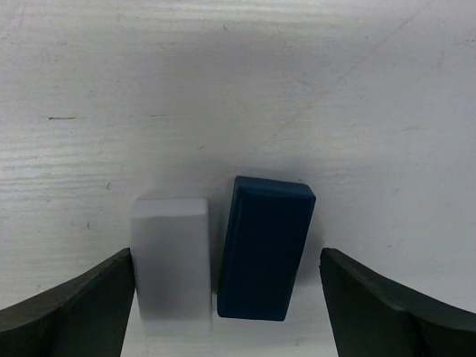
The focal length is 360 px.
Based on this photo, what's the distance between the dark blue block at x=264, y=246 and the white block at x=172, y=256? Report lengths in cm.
Straight line: 3.5cm.
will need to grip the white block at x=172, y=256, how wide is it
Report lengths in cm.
The white block at x=172, y=256: about 2.9cm.
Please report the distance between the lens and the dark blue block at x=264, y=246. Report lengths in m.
Looks like 0.135m.
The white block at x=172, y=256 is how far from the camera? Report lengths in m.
Roughly 0.134m.
